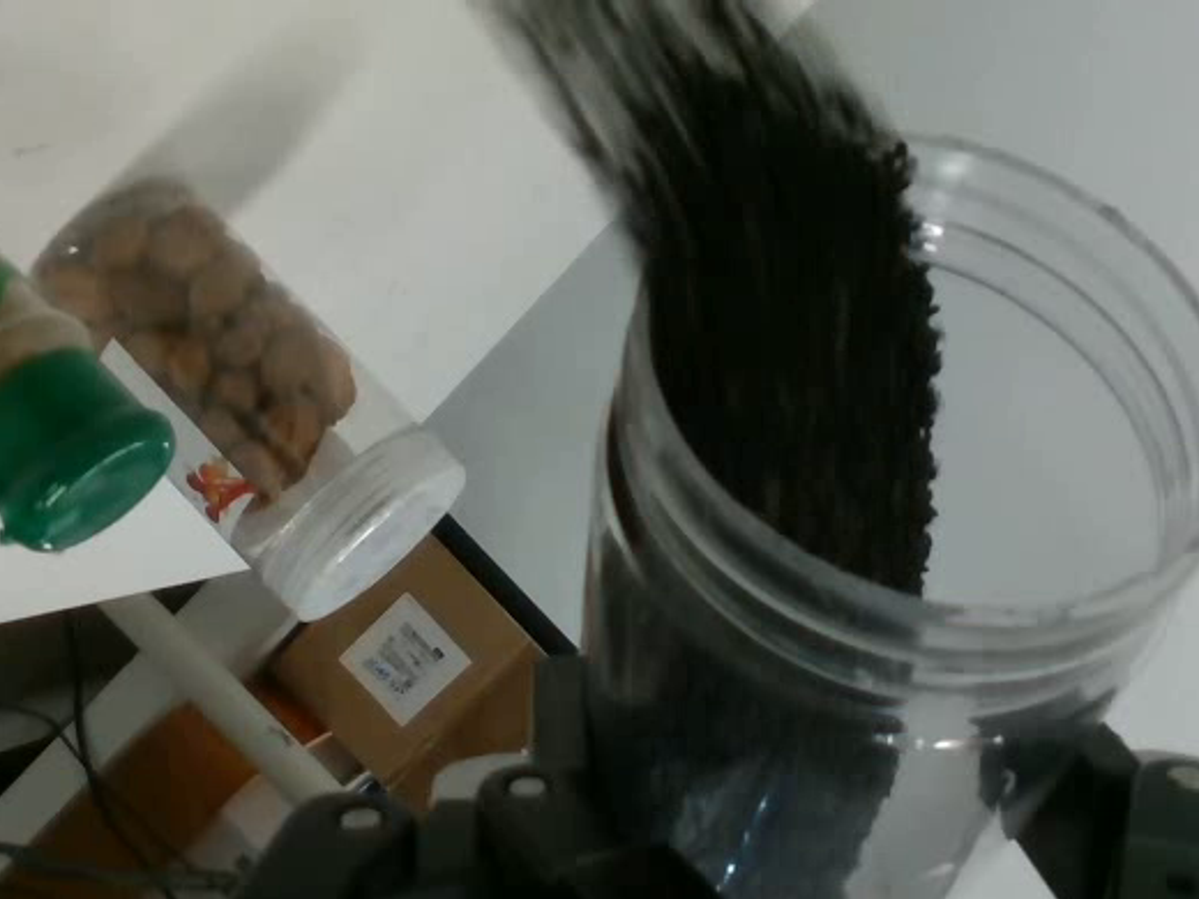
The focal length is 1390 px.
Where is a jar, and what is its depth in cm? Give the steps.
Location: (337, 482)
Edges: (79, 215), (397, 561)
Span in pixels = √((397 - 79)² + (561 - 215)²) = 470 px
True span ≈ 13.0 cm
Distance from the camera = focal length · true span / span in pixels = 1390 · 13.0 / 470 = 38.4 cm
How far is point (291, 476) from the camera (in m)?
0.379
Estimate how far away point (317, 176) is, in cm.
47.1
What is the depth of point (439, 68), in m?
0.476
